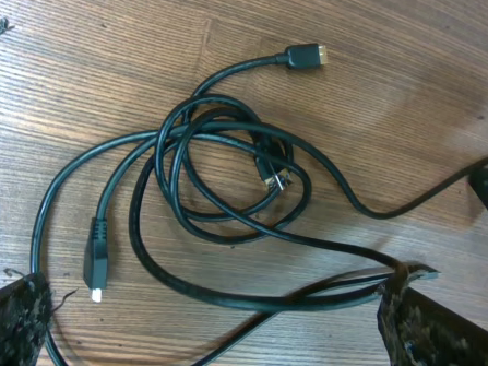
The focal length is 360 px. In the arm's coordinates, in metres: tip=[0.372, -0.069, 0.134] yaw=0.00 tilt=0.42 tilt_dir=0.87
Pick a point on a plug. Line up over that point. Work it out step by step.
Plug: at (96, 244)
Going straight down, the gripper lands at: (157, 191)
Gap right in the image ≈ -0.039 m
Gap up in the image ≈ -0.030 m
Image right, in the arm's axes = (cos(yaw), sin(yaw)) = (cos(0.00), sin(0.00)) = (1.000, 0.000)
Image up, in the arm's axes = (-sin(yaw), cos(yaw)) = (0.000, 1.000)
Move = gap right × image right + gap up × image up = -0.039 × (1.000, 0.000) + (-0.030) × (0.000, 1.000) = (-0.039, -0.030) m
New position = tip + move = (0.372, -0.069) + (-0.039, -0.030) = (0.333, -0.099) m
Distance to move = √((-0.039)² + (-0.030)²) = 0.049 m
Lined up before moving (within 0.02 m)? 0.049 ≥ 0.02, so no
